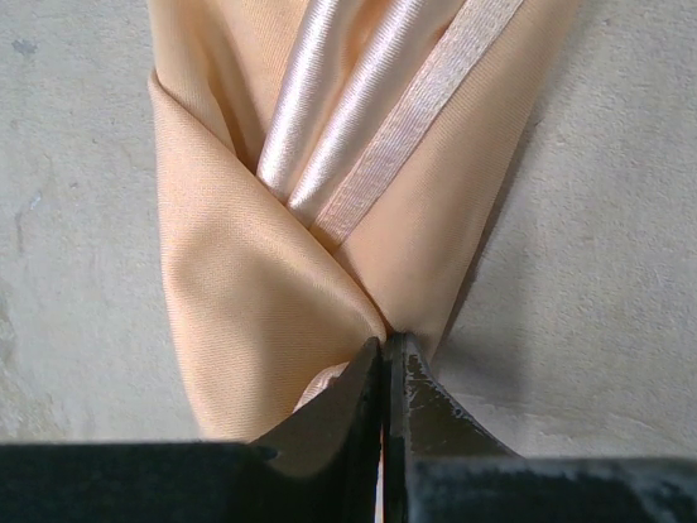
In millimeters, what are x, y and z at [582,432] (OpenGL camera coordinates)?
(62, -45, -136)

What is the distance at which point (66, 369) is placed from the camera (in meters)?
0.236

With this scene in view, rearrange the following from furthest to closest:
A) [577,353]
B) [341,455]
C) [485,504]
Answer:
[577,353] → [341,455] → [485,504]

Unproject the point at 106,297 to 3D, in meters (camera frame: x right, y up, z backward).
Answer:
(-0.087, -0.013, -0.211)

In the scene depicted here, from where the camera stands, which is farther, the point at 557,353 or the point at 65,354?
the point at 65,354

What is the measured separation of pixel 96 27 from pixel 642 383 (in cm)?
18.7

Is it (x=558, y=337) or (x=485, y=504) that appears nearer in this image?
(x=485, y=504)

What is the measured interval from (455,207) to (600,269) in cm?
3.8

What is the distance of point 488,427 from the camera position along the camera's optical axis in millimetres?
149

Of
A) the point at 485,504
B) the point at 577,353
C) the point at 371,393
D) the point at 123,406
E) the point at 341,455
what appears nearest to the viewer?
the point at 485,504

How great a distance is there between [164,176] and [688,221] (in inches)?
4.89

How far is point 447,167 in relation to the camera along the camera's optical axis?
0.395ft

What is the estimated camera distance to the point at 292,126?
0.425ft

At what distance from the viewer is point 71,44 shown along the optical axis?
0.601ft

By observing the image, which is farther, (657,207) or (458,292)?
(458,292)

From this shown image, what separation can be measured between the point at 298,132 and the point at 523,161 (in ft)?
0.176

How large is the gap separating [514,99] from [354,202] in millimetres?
44

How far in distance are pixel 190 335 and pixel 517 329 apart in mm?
82

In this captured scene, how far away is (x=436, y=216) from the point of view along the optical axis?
126 millimetres

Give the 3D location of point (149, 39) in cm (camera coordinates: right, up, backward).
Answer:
(-5.8, 6.5, -16.7)

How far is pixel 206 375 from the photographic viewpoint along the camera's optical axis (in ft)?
0.456

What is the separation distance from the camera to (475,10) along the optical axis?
0.353ft

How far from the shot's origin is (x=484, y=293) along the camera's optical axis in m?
0.139
